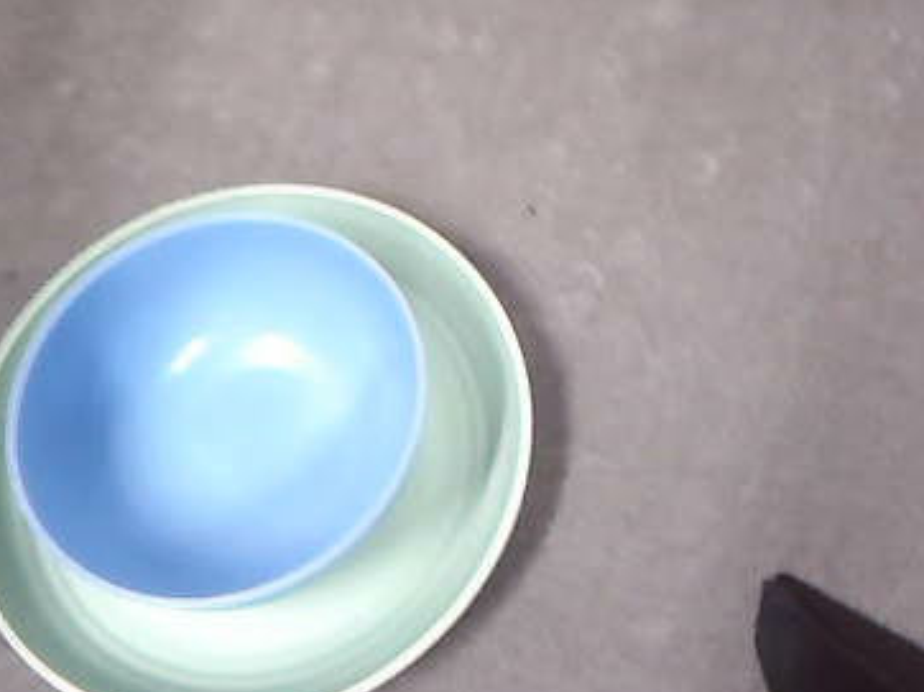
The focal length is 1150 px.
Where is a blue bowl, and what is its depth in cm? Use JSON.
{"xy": [215, 412], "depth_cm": 42.4}
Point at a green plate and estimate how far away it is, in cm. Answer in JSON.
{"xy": [299, 654], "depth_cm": 37.5}
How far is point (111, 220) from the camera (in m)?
0.475
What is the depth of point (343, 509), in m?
0.382
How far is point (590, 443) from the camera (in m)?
0.392
